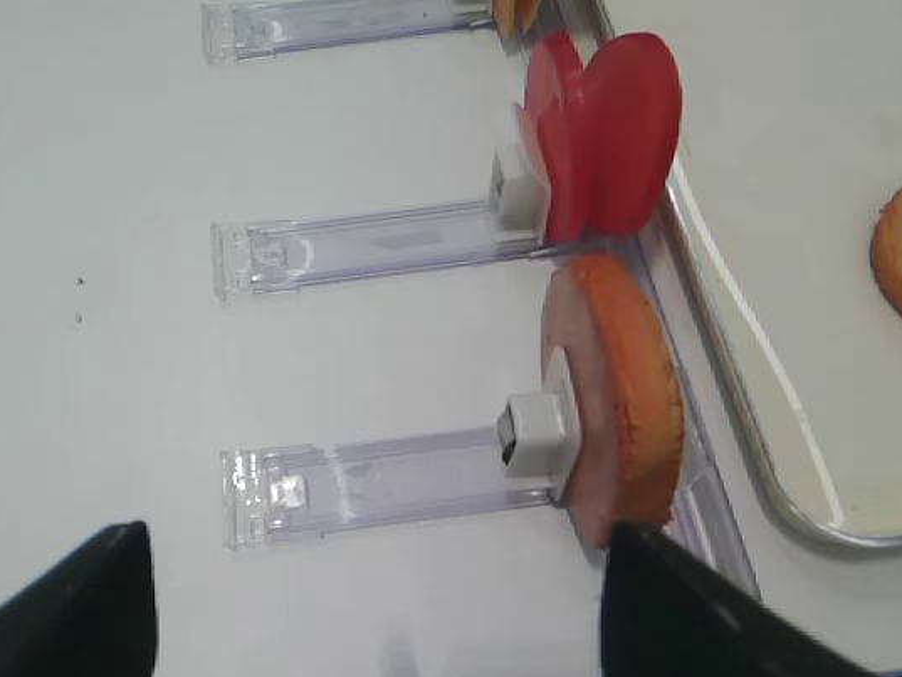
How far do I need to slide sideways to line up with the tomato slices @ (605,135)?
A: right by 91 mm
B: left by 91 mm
A: right by 91 mm
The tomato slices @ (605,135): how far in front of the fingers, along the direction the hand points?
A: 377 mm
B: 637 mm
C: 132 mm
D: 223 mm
D: 223 mm
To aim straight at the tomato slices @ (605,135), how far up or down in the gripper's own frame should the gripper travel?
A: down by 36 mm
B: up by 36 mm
B: up by 36 mm
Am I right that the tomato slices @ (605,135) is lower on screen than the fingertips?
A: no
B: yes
A: no
